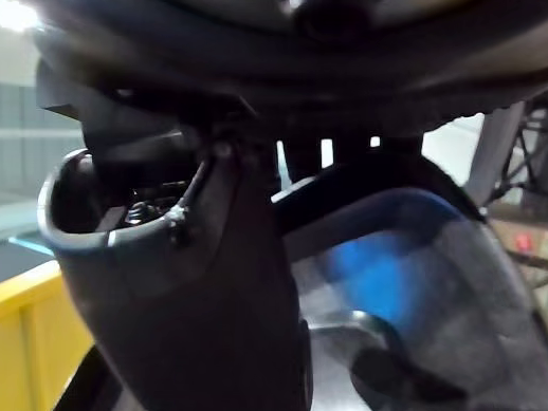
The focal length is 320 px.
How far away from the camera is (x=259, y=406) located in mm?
75

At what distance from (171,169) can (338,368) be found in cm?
7.3

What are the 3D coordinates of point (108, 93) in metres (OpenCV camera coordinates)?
(-0.032, -0.022, 0.065)

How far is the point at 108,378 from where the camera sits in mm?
116

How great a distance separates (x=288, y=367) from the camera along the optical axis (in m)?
0.07

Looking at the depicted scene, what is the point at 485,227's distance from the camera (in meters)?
0.09

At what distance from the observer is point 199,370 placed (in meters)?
0.07

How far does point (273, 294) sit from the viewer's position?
0.230 feet

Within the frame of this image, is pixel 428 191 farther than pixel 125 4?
Yes

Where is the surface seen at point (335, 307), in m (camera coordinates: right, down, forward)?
(0.018, 0.030, 0.094)

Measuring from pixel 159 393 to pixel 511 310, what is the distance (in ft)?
0.31

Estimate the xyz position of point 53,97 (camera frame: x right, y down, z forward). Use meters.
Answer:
(-0.047, -0.023, 0.072)

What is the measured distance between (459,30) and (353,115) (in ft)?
0.07

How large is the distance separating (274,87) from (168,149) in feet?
0.09

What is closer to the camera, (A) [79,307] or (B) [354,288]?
(A) [79,307]

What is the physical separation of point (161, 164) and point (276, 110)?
0.091 feet

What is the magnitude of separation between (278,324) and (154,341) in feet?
0.08

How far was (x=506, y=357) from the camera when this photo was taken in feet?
0.29

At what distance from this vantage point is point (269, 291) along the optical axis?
0.07 m

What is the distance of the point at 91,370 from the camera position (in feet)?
0.41

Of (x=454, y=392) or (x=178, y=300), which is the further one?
(x=454, y=392)
